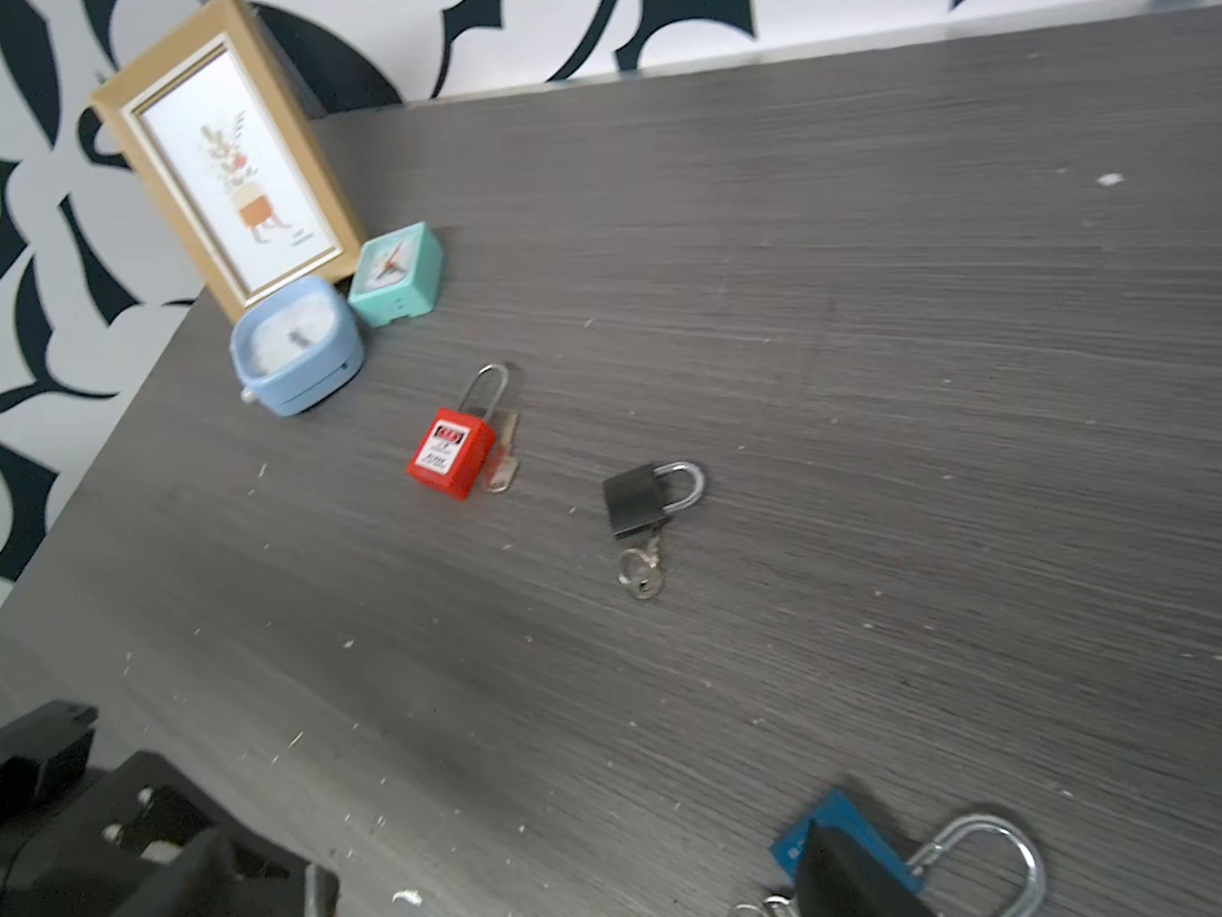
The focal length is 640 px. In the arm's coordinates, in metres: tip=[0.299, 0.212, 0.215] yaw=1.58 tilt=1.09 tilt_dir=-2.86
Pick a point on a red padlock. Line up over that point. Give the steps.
Red padlock: at (458, 442)
Going straight down, the gripper lands at: (755, 897)
Error right in the image ≈ -0.128 m
Error up in the image ≈ 0.225 m
Image right, in the arm's axes = (cos(yaw), sin(yaw)) = (cos(1.58), sin(1.58)) = (-0.009, 1.000)
Image up, in the arm's axes = (-sin(yaw), cos(yaw)) = (-1.000, -0.009)
Move = error right · image right + error up · image up = -0.128 · (-0.009, 1.000) + 0.225 · (-1.000, -0.009) = (-0.224, -0.130) m
Target = tip + move = (0.299, 0.212) + (-0.224, -0.130) = (0.075, 0.082) m
Distance to move = √((-0.224)² + (-0.130)²) = 0.259 m
Already lined up (within 0.02 m)? 0.259 ≥ 0.02, so no
